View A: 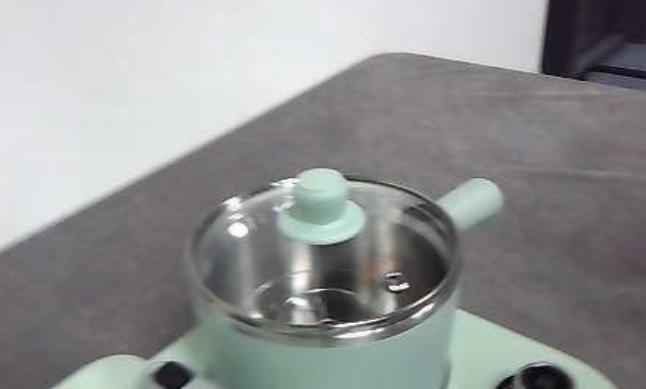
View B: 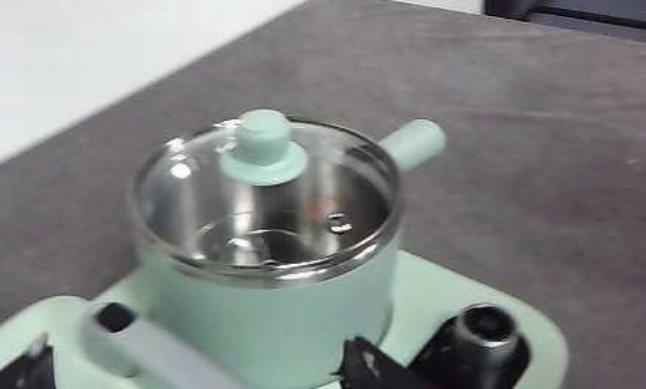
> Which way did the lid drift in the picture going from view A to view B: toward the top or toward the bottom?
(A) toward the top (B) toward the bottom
A
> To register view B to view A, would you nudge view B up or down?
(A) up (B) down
B
